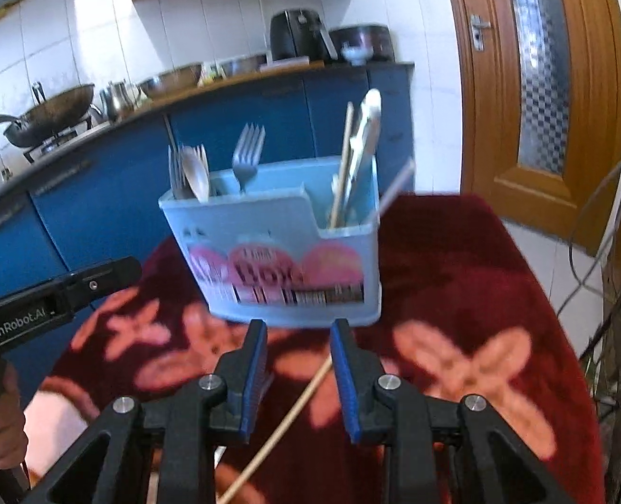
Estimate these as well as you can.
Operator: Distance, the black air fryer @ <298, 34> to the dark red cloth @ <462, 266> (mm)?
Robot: 1143
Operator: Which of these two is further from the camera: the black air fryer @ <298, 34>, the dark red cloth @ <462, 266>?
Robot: black air fryer
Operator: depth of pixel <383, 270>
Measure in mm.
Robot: 334
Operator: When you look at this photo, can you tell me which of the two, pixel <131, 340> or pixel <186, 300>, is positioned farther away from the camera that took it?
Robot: pixel <186, 300>
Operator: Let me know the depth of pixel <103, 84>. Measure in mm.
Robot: 763
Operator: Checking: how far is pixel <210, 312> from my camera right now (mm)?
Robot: 312
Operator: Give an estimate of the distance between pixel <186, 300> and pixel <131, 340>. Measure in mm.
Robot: 86
